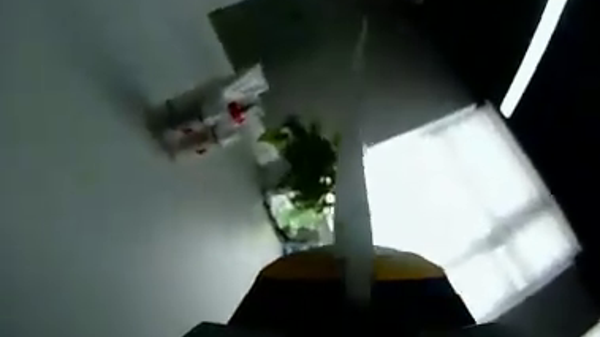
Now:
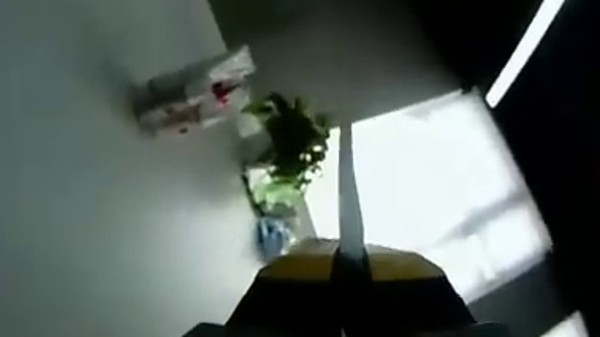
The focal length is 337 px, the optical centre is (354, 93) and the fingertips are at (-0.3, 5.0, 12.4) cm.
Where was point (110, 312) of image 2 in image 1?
[130, 323]
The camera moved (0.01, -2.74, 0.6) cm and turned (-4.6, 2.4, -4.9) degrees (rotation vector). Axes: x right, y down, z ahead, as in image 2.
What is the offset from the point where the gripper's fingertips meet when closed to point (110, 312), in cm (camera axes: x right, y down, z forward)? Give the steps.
Same point in image 1: (130, 323)
Lens distortion: too large to triangulate
Estimated depth ≈ 19.0 cm
Right of the camera ≈ -21.8 cm
Down from the camera ≈ 19.5 cm
Offset = (right, down, depth) - fingertips = (-21.8, 19.5, 19.0) - (-0.3, 5.0, 12.4) = (-21.5, 14.5, 6.6) cm
If I closed now, would that point be between the fingertips? no
